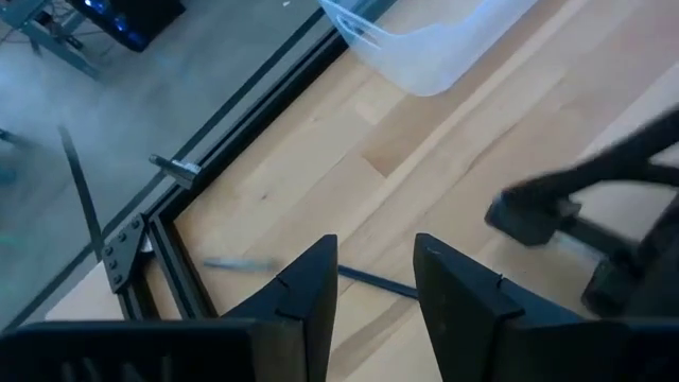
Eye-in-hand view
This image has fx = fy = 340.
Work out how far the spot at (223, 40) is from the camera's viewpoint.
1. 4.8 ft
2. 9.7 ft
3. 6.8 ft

3.

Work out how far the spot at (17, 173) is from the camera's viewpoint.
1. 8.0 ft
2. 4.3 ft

1.

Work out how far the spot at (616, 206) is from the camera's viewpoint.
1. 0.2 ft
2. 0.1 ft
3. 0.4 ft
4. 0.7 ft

4.

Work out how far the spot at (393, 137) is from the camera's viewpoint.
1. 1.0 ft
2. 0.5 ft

1.

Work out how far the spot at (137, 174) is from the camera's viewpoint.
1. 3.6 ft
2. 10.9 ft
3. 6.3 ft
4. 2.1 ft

3.

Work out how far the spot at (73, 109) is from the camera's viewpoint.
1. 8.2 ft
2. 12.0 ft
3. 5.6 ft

1.

